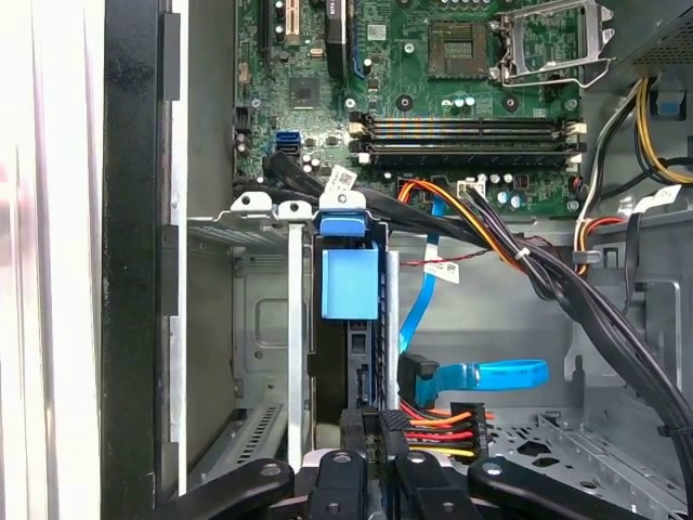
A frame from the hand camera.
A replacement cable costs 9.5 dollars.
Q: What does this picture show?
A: A robot gripper reaches into an open desktop computer case with a green circuit board, bundled cables and a drive bay with blue plastic parts.
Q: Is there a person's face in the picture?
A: No, there isn't.
Q: Distance of the point located at (349, 283) from the lens?
A: 0.161 m
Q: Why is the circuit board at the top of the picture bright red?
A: It's green, not red.
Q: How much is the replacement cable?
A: 9.5 dollars
Q: If I'm looking through this camera, how far away is the motherboard located at (433, 98)?
A: 0.304 m
